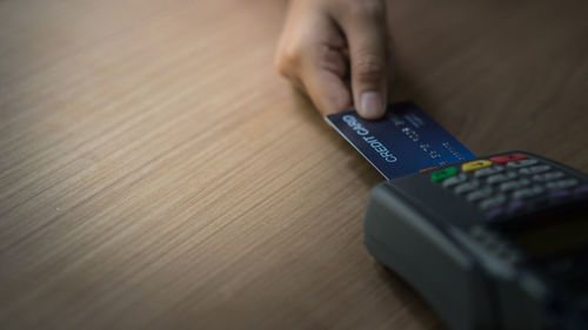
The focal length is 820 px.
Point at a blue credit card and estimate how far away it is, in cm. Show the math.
Pixel: (400, 140)
Edges: (326, 119), (474, 155)
Size in pixels = √((474 - 326)² + (155 - 119)²) = 152 px
Physical size ≈ 8.1 cm
Depth = focal length × physical size / size in pixels = 820 × 8.1 / 152 = 43.7 cm
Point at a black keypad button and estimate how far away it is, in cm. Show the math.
Pixel: (562, 183)
Edges: (547, 186), (578, 181)
Size in pixels = √((578 - 547)² + (186 - 181)²) = 31 px
Physical size ≈ 1.4 cm
Depth = focal length × physical size / size in pixels = 820 × 1.4 / 31 = 37.0 cm
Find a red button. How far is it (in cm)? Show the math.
Pixel: (508, 159)
Edges: (490, 160), (526, 156)
Size in pixels = √((526 - 490)² + (160 - 156)²) = 36 px
Physical size ≈ 1.7 cm
Depth = focal length × physical size / size in pixels = 820 × 1.7 / 36 = 38.7 cm
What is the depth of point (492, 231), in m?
0.34
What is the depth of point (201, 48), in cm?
52.3
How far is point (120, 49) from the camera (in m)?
0.51
